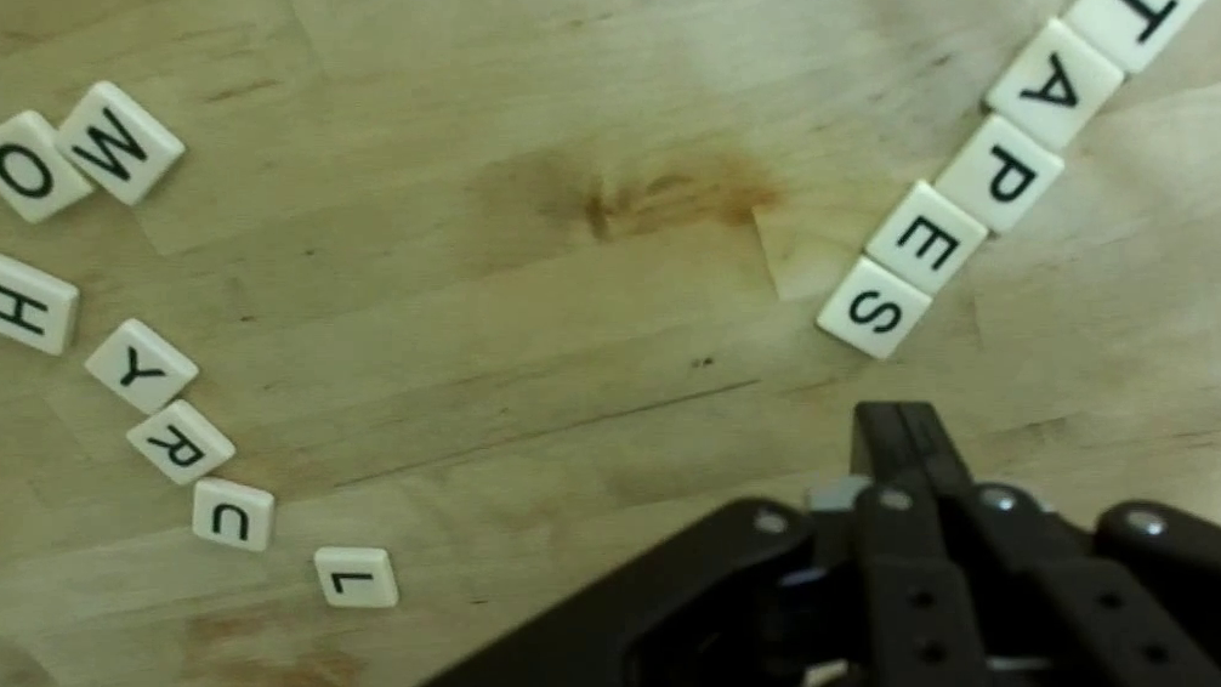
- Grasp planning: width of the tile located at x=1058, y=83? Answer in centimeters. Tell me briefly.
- The span of the tile located at x=1058, y=83 from edge to edge is 1.9 centimeters.
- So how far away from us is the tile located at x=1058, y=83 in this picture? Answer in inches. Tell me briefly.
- The distance from the camera to the tile located at x=1058, y=83 is 6.7 inches.
